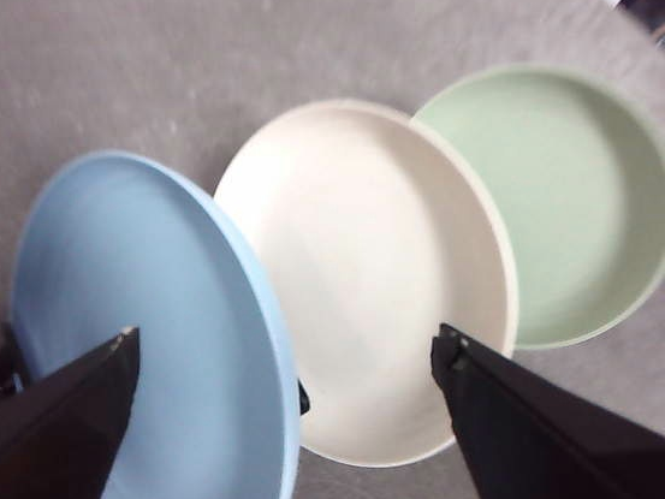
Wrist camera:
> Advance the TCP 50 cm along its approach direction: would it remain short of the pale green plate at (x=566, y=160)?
No.
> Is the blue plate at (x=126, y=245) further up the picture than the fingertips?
Yes.
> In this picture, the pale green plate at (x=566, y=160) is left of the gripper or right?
Right.
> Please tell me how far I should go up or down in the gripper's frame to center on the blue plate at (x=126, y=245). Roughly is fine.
Down: 3 cm.
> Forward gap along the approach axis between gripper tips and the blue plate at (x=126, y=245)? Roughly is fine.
14 cm.
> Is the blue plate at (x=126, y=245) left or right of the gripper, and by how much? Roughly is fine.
Left: 8 cm.
